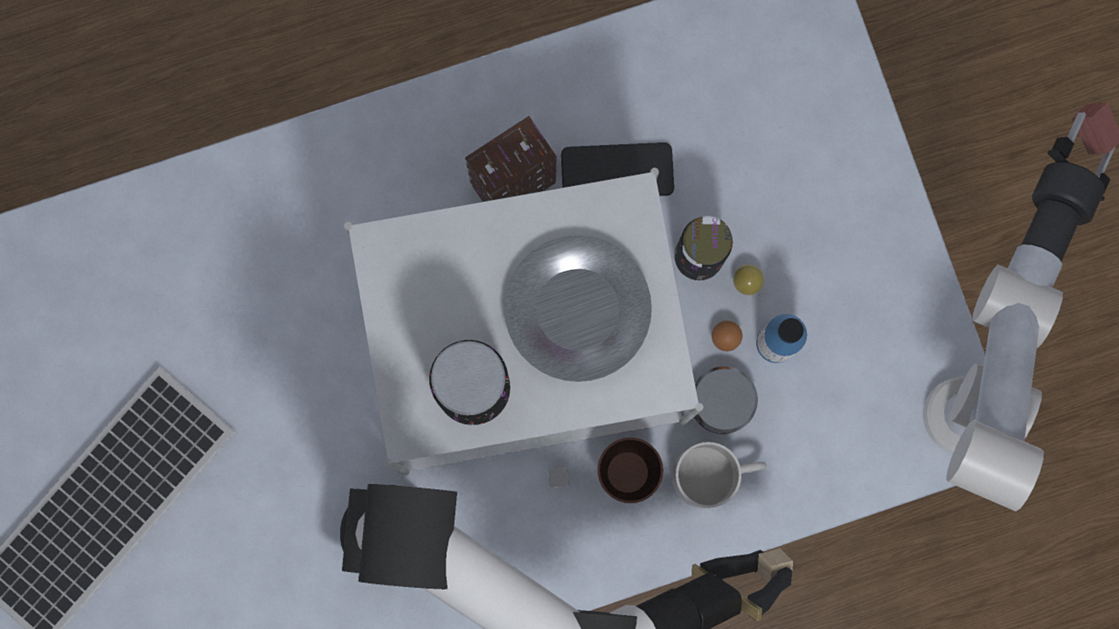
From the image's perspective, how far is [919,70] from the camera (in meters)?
3.458

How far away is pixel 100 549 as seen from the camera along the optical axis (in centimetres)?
239.5

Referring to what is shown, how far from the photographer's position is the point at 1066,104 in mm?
3452

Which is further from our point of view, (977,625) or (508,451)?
(977,625)

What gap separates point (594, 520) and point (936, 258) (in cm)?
55.9

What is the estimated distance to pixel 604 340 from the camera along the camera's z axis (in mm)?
2168

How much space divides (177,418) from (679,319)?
683 millimetres

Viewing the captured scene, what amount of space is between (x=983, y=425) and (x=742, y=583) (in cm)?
129.9

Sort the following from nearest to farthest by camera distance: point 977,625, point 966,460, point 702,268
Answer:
point 966,460, point 702,268, point 977,625

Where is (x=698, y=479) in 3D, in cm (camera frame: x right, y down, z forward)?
(17.7, 21.1, 242.4)

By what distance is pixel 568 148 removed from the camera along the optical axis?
2.469m

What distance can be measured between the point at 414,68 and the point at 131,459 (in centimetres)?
125.1

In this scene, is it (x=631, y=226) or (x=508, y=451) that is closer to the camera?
(x=631, y=226)

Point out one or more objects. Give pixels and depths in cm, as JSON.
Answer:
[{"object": "box", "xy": [512, 163], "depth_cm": 229.8}, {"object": "can", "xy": [726, 399], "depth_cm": 240.5}]

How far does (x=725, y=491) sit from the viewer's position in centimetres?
242.2

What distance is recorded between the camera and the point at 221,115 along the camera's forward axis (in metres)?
3.438

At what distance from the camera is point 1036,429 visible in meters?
3.382

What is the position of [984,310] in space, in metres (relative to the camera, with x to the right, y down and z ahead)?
(0.507, -0.005, 2.262)
